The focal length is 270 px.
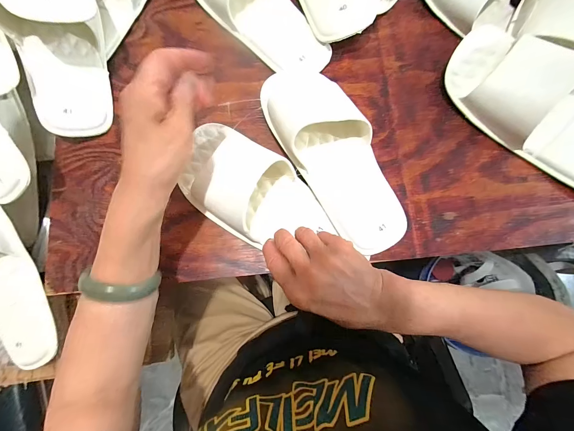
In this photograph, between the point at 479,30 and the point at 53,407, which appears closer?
the point at 53,407

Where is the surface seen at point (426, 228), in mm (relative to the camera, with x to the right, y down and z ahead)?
(170, 16, 333)

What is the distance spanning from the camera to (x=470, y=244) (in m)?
0.328

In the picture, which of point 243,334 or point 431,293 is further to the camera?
point 243,334

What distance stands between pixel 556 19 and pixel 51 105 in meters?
0.612

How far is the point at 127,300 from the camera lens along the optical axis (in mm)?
251

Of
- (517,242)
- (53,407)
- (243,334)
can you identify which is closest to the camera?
(53,407)

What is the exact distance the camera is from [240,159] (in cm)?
29.5

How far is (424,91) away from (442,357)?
48.5 centimetres

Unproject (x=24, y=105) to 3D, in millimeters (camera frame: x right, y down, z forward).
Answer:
(-322, -135, 336)

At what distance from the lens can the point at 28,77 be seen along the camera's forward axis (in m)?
0.331

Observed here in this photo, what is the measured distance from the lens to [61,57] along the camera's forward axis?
1.126 ft

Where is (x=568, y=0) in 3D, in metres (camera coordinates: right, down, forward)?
(0.326, -0.249, 0.318)

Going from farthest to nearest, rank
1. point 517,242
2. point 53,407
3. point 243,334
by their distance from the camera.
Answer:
point 243,334 > point 517,242 > point 53,407

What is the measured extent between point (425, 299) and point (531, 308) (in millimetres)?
115

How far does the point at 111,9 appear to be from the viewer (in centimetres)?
38.6

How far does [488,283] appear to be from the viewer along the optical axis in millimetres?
738

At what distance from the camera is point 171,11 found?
0.400 meters

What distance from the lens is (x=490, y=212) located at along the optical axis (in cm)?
33.7

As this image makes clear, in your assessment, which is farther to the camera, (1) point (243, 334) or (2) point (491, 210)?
(1) point (243, 334)

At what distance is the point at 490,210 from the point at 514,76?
15.6cm

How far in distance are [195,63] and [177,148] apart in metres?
0.086

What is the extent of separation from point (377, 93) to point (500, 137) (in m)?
0.161
